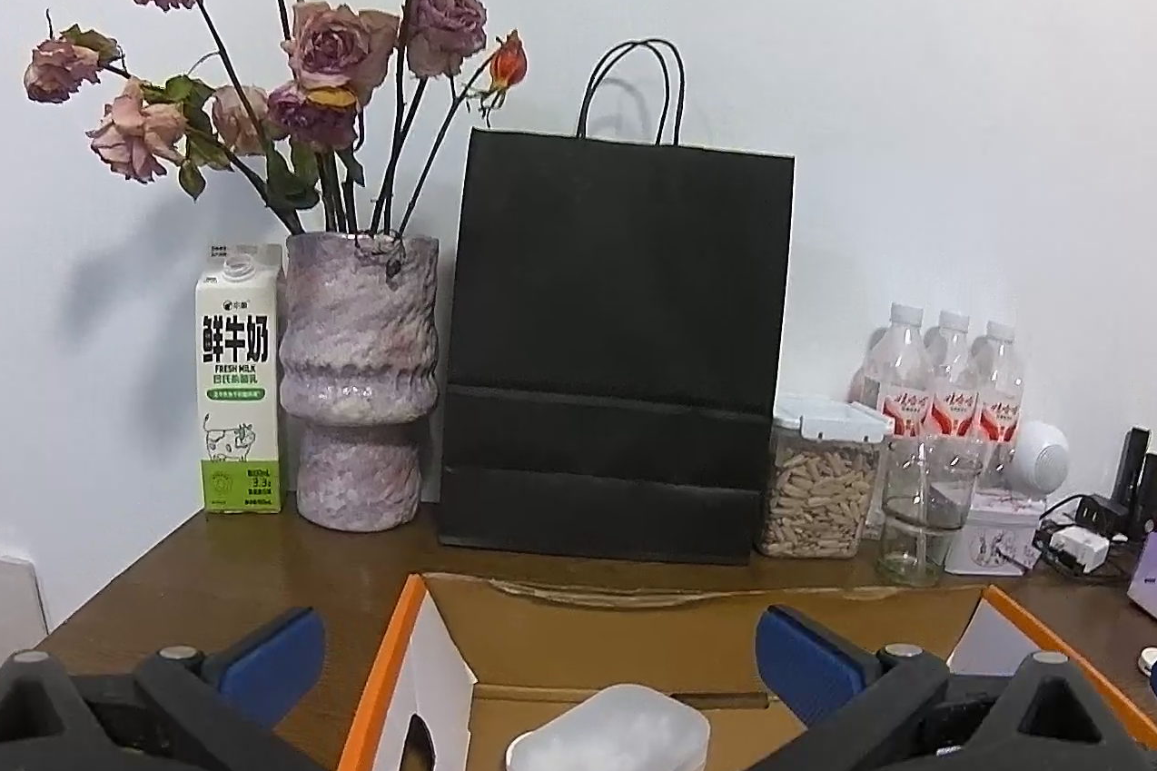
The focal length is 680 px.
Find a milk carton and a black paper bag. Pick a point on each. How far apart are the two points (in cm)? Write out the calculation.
Milk carton: pixel (236, 296), depth ≈ 51.3 cm
Black paper bag: pixel (619, 276), depth ≈ 49.5 cm
Difference across the image ≈ 31.0 cm
Depth difference = 51.3 - 49.5 = 1.8 cm
Straight-line distance = √(difference across the image² + depth difference²) = √(31.0² + 1.8²) = 31.1 cm
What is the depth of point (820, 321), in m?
0.60
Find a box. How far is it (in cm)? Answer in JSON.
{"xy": [998, 538], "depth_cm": 50.8}
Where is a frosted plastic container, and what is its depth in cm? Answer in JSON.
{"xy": [629, 739], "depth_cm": 20.4}
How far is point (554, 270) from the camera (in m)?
0.50
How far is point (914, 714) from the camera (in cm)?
7.5
